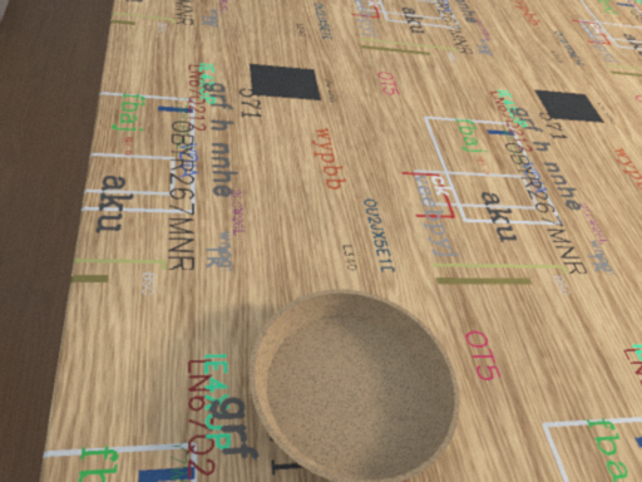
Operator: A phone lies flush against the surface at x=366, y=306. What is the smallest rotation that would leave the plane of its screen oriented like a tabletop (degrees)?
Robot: ~61 deg
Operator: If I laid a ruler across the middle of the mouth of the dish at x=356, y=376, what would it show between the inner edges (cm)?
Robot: ~11.2 centimetres
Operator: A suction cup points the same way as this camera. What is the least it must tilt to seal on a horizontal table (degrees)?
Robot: ~42 deg
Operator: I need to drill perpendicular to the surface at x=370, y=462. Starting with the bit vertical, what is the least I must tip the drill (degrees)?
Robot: ~0 deg
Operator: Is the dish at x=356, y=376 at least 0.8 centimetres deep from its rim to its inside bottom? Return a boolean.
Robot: True
